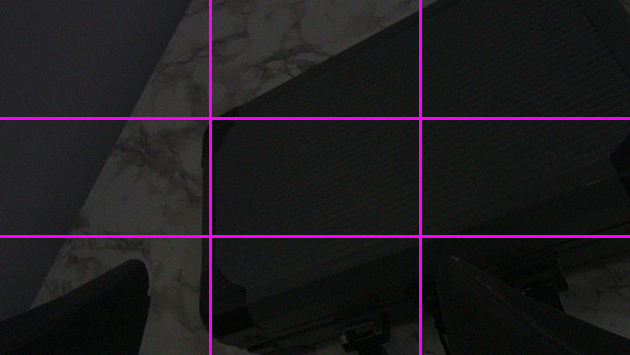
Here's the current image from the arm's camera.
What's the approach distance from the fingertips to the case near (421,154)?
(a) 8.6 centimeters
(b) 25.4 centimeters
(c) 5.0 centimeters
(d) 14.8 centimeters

d

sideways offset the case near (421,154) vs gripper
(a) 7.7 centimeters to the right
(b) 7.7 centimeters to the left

a

